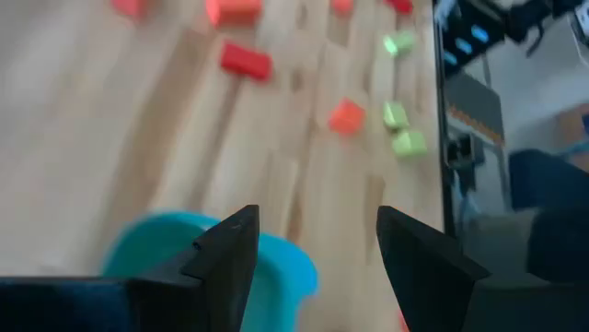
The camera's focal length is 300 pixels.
Operator: Please work out how wide the green cube at x=409, y=146 is.
Options: 91 millimeters | 406 millimeters | 43 millimeters | 192 millimeters
Robot: 43 millimeters
Operator: Looking at the orange block at x=346, y=120, how wide is it?
Options: 39 millimeters | 24 millimeters | 15 millimeters
Robot: 39 millimeters
Operator: Which one's nearer, the green cube at x=409, y=146 or the teal bin?
Options: the teal bin | the green cube
Robot: the teal bin
